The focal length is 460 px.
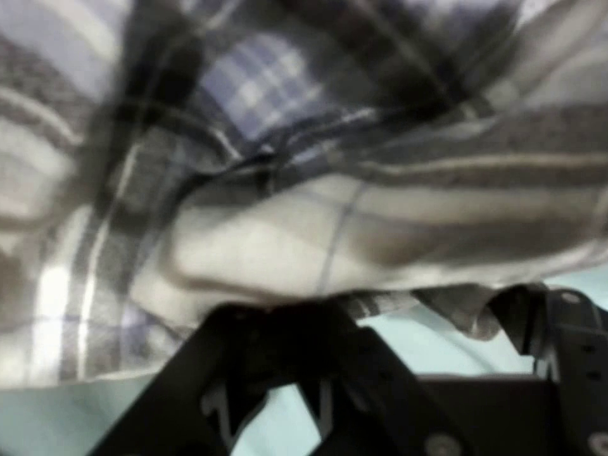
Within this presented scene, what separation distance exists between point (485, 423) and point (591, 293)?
0.637 feet

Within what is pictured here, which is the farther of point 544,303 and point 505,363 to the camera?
point 505,363

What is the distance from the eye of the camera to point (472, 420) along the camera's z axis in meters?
0.083

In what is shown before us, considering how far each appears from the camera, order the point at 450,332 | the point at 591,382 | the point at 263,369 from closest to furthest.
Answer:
the point at 591,382 → the point at 263,369 → the point at 450,332

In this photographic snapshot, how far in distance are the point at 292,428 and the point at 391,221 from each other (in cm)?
15.0

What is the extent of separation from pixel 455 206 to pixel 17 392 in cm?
18.0

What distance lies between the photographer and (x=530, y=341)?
0.132m

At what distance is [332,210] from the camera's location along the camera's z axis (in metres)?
0.121

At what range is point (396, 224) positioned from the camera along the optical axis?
4.72 inches

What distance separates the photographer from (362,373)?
0.088m

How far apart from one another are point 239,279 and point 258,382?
27 mm

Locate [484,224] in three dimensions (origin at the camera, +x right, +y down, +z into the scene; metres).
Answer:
(0.048, -0.001, 0.120)

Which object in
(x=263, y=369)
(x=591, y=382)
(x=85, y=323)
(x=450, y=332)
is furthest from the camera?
(x=450, y=332)

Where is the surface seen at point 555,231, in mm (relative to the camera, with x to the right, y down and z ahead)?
(65, 1, 117)

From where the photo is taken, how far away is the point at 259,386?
117mm

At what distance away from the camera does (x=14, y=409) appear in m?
0.191

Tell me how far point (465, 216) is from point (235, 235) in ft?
0.197

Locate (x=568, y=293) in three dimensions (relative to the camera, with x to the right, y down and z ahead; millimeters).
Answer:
(73, 18, 124)

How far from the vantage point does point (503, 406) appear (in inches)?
3.40

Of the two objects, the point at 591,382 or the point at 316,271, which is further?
the point at 316,271

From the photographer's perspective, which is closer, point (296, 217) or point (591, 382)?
point (591, 382)

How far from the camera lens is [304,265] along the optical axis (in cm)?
12.2
